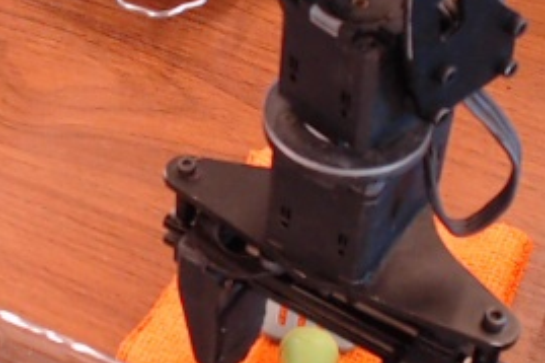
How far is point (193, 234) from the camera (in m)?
0.34
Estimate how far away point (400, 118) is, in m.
0.28
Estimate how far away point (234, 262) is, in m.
0.34
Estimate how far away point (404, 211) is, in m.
0.31
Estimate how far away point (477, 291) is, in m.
0.31
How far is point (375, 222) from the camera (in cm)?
29.0
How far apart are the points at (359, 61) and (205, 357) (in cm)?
13.4
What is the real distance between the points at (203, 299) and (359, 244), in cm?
6.3
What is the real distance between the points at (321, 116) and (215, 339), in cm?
9.8
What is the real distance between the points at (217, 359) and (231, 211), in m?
0.05
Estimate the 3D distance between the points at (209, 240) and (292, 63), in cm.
7.8
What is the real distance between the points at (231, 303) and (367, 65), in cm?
11.3
